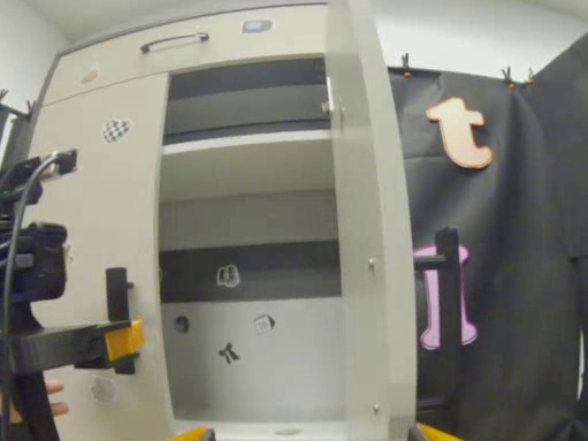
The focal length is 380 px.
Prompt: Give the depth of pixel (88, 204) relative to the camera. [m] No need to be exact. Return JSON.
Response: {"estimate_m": 0.47}

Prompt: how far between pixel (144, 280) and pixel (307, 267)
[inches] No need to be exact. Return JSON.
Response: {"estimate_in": 14}

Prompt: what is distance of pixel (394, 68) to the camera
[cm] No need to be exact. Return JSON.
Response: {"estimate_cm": 112}

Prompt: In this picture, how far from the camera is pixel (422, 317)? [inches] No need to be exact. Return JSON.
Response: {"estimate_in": 36}

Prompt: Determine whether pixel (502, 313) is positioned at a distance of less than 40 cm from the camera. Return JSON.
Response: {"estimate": false}

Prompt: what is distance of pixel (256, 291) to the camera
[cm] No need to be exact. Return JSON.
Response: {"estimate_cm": 72}

